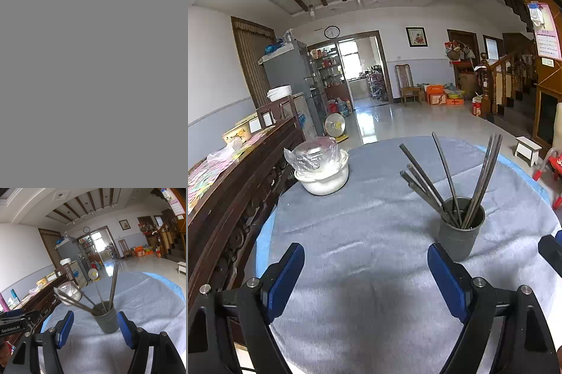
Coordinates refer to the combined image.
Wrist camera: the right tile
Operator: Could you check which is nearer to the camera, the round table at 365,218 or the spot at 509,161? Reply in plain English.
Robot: The round table at 365,218 sits closer.
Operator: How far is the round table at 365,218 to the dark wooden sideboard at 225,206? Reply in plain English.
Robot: Roughly 0.4 m in a straight line.
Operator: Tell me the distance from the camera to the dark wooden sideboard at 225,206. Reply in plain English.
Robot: That's 0.4 m.
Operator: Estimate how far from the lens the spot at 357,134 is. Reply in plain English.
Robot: It's 2.9 m away.
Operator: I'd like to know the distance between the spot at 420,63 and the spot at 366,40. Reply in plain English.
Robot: Around 1.5 m.
